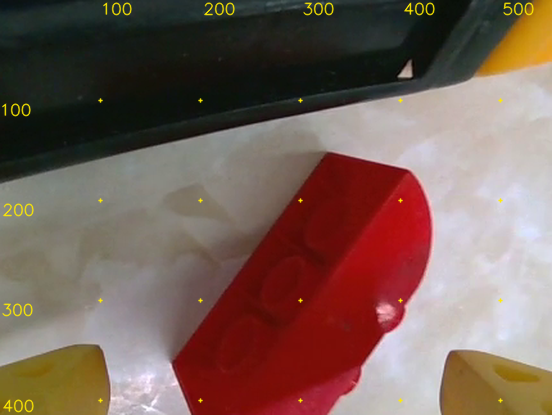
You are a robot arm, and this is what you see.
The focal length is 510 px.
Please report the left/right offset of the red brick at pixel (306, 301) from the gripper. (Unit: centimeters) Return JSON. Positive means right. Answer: {"right_cm": 0.6}
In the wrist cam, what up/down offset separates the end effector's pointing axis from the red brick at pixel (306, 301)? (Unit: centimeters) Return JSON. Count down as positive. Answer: {"down_cm": -1.1}
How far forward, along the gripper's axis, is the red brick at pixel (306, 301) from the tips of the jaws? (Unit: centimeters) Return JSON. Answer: {"answer_cm": 0.7}
